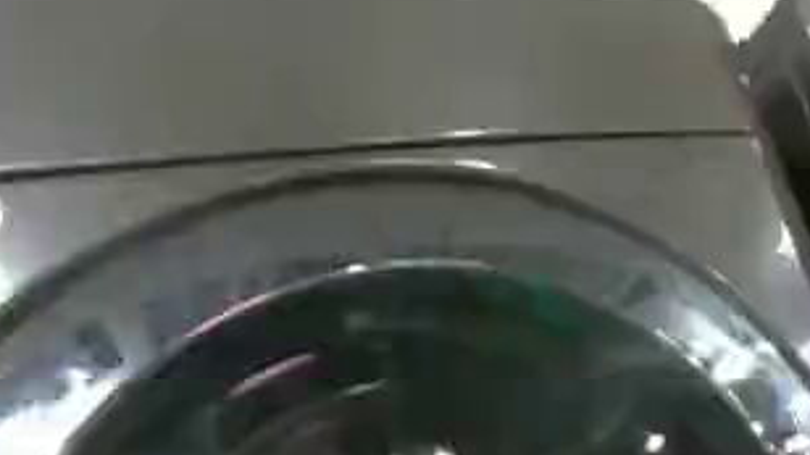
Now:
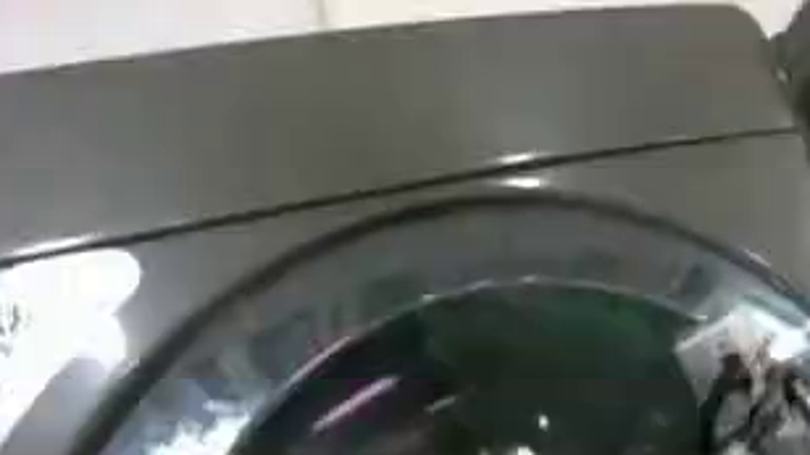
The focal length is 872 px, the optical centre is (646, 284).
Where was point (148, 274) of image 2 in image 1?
[21, 213]
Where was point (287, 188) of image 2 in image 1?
[197, 138]
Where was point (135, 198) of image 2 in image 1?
[19, 131]
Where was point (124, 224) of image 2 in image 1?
[9, 159]
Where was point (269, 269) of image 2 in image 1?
[164, 224]
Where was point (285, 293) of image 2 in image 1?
[180, 251]
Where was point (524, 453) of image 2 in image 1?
out of view
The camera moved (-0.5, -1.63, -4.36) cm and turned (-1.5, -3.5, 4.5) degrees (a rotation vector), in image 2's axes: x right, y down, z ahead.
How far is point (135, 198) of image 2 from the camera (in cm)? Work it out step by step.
In image 1: (19, 131)
Lens distortion: too large to triangulate
Depth by eye ≈ 51.5 cm
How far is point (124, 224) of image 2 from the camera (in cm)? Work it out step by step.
In image 1: (9, 159)
Lens distortion: too large to triangulate
Depth by eye ≈ 50.6 cm
